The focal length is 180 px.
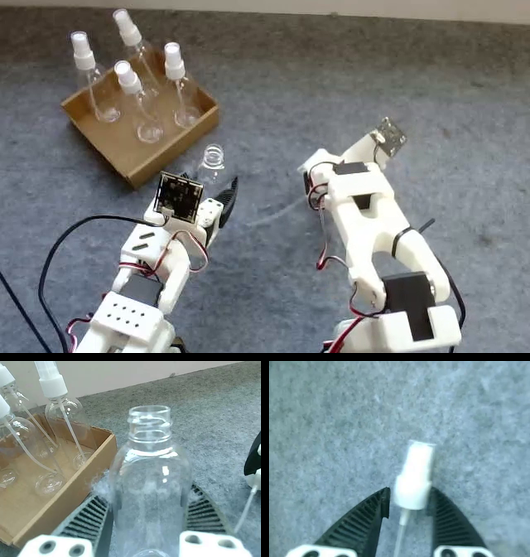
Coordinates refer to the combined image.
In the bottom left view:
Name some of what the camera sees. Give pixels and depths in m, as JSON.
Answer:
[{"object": "box", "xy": [70, 496], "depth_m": 0.188}]

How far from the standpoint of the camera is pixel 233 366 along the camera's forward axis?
0.428 meters

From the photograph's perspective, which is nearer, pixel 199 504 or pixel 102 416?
pixel 199 504

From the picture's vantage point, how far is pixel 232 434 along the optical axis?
269 mm

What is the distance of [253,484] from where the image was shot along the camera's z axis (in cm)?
19.6

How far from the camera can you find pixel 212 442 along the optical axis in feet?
0.860

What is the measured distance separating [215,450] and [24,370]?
36.5 centimetres

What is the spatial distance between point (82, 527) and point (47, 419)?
144 mm

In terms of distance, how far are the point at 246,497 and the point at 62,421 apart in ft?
0.699

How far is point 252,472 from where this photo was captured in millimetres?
183

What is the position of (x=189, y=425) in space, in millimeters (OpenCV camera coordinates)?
(93, -54, 295)

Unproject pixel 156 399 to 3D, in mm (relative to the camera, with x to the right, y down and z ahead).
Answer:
(51, -116, 361)

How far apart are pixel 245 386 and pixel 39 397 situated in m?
0.417

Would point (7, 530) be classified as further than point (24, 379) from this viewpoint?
No

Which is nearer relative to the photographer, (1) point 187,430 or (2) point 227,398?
(1) point 187,430

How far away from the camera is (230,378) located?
0.391 meters

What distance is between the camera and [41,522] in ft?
0.537

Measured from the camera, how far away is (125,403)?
0.364 metres
